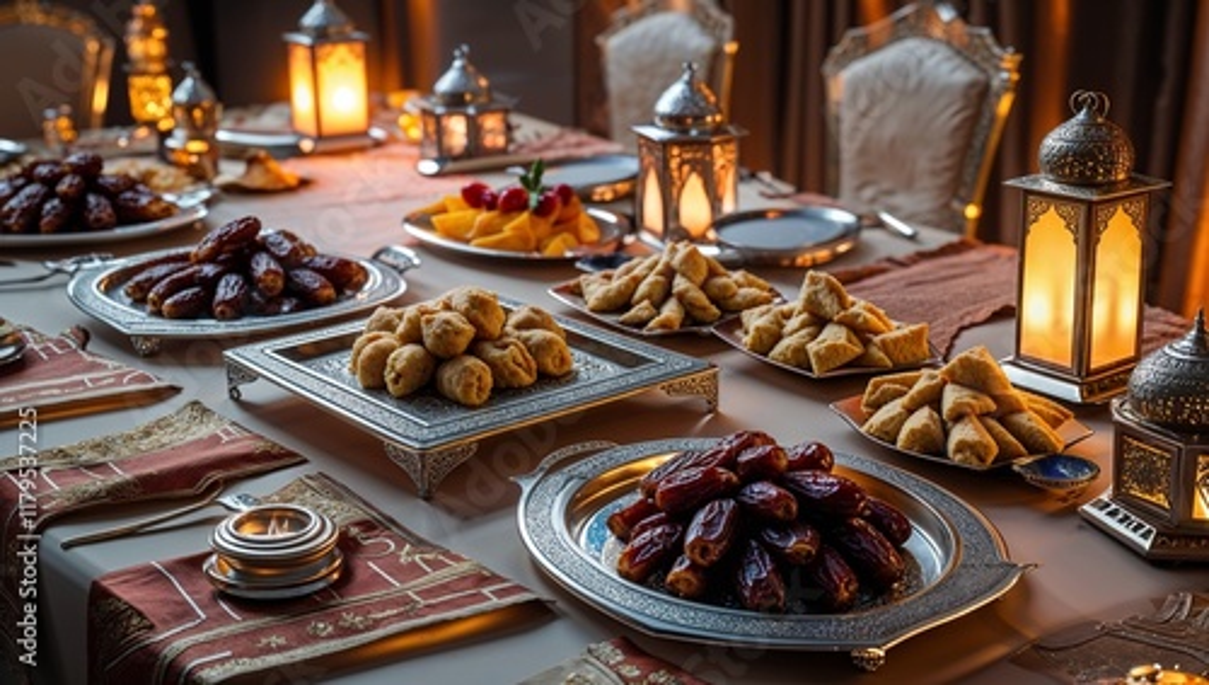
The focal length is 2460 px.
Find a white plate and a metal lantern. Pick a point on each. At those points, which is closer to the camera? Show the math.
White plate: at (600, 216), depth ≈ 272.8 cm
Metal lantern: at (1082, 260), depth ≈ 205.8 cm
Compare the depths: 205.8 < 272.8
Answer: metal lantern
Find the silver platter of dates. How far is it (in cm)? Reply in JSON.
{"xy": [862, 632], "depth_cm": 165.7}
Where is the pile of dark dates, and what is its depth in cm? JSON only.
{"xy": [762, 531], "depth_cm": 172.2}
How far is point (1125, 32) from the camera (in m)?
3.387
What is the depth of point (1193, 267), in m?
3.358
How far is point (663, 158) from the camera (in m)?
2.551
